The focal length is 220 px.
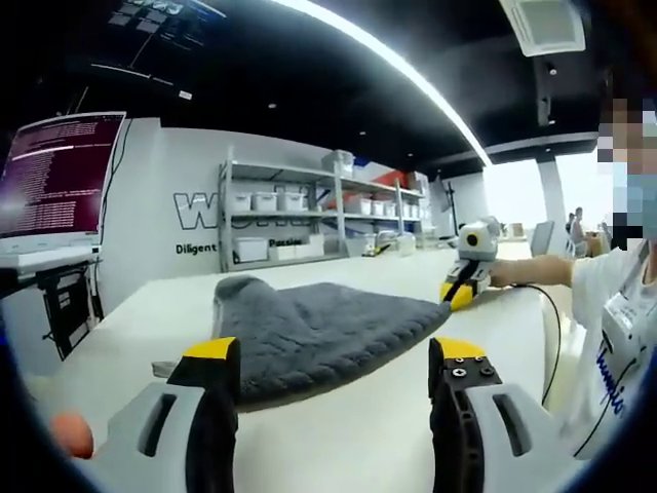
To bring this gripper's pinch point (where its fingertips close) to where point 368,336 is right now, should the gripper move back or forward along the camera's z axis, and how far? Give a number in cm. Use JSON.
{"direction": "forward", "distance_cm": 8.6}

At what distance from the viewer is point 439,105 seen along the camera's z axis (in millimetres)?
2181

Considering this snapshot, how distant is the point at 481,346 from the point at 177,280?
3.495 feet

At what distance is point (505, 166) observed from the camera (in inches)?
163.63

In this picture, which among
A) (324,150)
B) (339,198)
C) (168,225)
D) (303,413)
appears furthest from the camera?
(324,150)

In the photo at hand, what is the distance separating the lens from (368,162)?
4.566 metres

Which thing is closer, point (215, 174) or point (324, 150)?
point (215, 174)

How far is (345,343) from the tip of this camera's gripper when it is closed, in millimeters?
88

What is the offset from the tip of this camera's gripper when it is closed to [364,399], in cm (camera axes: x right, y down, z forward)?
(2.7, 6.6, 1.0)

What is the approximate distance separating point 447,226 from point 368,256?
501.9cm

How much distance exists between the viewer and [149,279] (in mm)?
1853

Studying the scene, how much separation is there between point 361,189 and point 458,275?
146.76 inches

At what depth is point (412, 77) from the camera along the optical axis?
1684mm

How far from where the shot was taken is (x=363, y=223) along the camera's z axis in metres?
4.172

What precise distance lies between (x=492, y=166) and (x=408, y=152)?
2.593 m

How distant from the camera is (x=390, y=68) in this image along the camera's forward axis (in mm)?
1924

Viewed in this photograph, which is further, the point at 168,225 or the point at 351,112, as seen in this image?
the point at 351,112

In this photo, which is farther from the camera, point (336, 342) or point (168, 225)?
point (168, 225)

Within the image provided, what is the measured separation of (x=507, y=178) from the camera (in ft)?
13.642

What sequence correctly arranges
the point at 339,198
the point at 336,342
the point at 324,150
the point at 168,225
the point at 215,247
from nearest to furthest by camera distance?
the point at 336,342, the point at 168,225, the point at 215,247, the point at 339,198, the point at 324,150

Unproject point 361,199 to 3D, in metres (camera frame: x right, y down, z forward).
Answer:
(0.465, -0.726, 3.366)

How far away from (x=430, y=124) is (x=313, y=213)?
9.146 ft

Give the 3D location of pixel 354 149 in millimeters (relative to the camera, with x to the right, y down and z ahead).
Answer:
(441, -1906, 4003)

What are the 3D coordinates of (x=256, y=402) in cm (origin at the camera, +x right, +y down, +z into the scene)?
(-5.7, 11.6, 12.3)

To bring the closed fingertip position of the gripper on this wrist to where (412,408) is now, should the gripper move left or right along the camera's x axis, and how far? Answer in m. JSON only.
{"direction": "right", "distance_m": 0.059}

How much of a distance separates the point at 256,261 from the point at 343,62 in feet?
8.349

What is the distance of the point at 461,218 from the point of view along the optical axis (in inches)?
215.29
